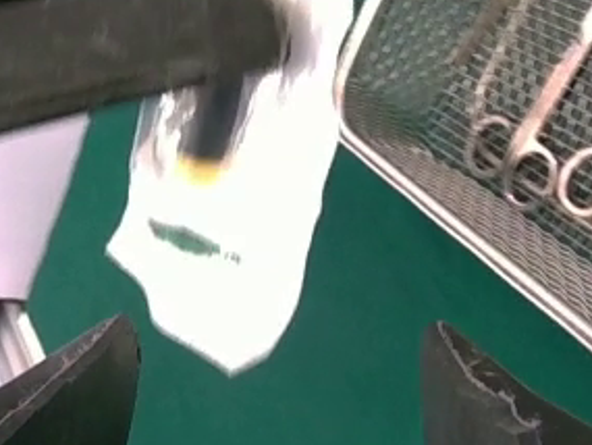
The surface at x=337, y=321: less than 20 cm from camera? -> no
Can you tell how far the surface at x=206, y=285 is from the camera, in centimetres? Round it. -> approximately 17 cm
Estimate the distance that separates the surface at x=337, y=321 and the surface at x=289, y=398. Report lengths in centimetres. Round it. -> approximately 6 cm
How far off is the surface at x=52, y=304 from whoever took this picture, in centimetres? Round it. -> approximately 76 cm
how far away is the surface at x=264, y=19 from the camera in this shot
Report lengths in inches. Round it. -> approximately 6 in
